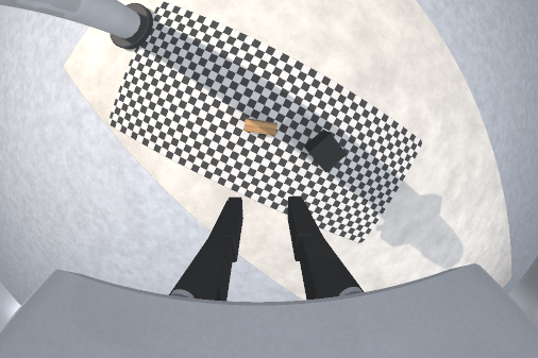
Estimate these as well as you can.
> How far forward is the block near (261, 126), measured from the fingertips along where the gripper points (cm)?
28 cm
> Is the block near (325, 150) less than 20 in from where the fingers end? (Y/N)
Y
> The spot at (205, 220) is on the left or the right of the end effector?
Left
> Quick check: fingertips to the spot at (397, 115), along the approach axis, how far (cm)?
31 cm
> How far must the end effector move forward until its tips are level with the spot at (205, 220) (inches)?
12 in
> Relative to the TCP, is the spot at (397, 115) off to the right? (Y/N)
Y
